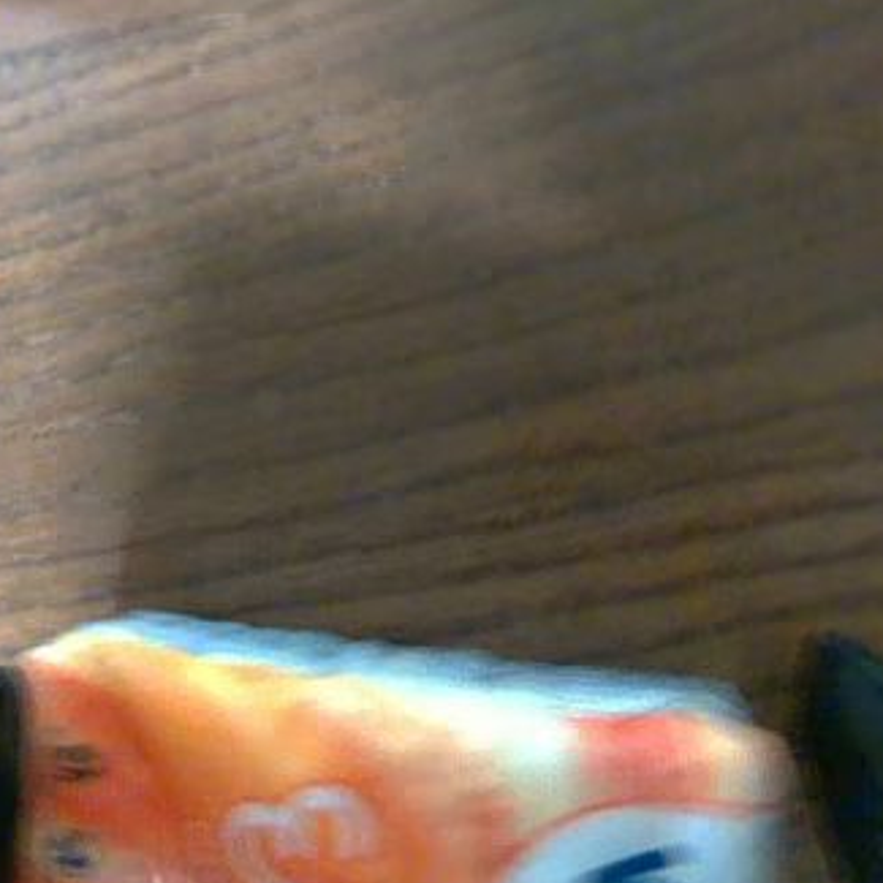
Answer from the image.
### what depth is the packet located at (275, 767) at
79 mm

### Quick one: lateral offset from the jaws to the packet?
Left 11 mm

